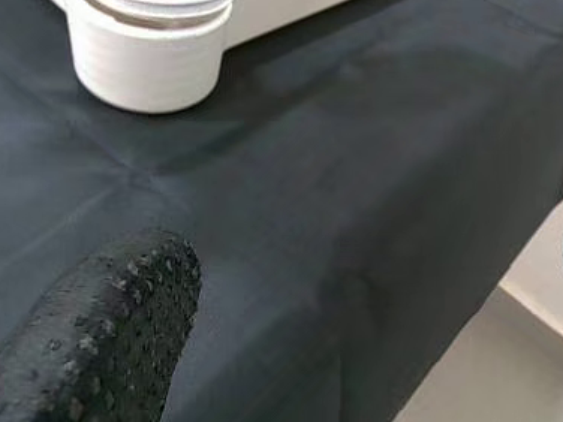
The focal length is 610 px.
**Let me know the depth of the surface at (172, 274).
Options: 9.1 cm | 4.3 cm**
9.1 cm

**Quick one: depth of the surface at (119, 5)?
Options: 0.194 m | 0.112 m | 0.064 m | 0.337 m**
0.194 m

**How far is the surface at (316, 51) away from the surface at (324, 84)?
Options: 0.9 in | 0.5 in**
0.9 in

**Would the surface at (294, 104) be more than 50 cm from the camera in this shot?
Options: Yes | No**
No

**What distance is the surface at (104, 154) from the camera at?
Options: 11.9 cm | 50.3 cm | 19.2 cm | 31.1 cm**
19.2 cm

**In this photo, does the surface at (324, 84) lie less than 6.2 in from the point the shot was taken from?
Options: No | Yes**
No

